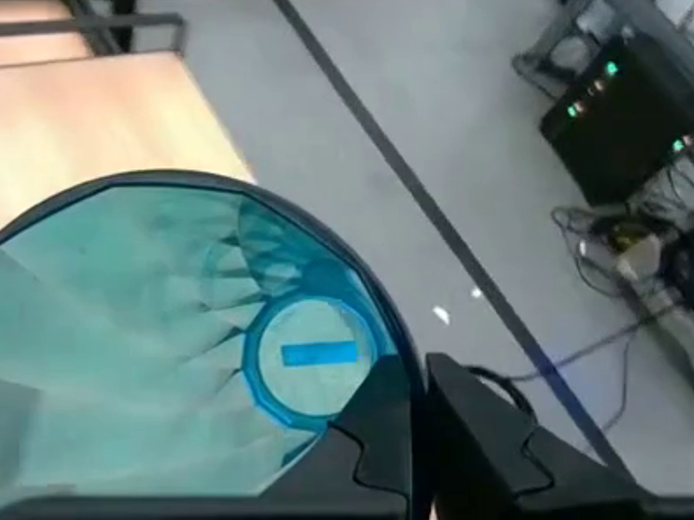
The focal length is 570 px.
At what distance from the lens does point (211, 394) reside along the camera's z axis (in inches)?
5.05

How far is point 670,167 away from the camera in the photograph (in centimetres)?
223.0

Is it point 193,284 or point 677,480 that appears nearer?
point 193,284

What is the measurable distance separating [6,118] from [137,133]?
7.9cm

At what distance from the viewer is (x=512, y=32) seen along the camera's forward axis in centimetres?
281.2

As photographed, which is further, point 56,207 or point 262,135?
point 262,135

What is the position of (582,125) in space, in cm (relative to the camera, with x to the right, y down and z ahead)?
(96.7, -55.2, 230.7)

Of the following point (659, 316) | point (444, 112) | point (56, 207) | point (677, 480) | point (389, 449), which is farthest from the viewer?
point (444, 112)

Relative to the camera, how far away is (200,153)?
1.342 ft

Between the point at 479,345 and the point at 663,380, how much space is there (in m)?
0.746

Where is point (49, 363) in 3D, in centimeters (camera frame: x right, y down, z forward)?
(-6.6, 2.3, 12.5)

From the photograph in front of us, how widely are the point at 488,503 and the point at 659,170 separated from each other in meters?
2.406

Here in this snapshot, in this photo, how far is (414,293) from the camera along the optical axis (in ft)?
5.500

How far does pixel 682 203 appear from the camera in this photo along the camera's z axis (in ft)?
7.288

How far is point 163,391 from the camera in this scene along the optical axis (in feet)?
0.421

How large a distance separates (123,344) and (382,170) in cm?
182.5

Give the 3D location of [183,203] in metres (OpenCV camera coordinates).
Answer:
(-0.034, -0.012, 0.119)

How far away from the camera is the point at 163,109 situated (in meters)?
0.417

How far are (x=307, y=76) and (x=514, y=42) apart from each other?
127.2 cm

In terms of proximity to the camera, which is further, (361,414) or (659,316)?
(659,316)

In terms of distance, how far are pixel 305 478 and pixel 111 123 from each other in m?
0.387

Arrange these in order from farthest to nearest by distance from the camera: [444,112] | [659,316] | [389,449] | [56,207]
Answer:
[444,112] > [659,316] > [56,207] > [389,449]

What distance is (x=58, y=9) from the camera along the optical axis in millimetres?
625
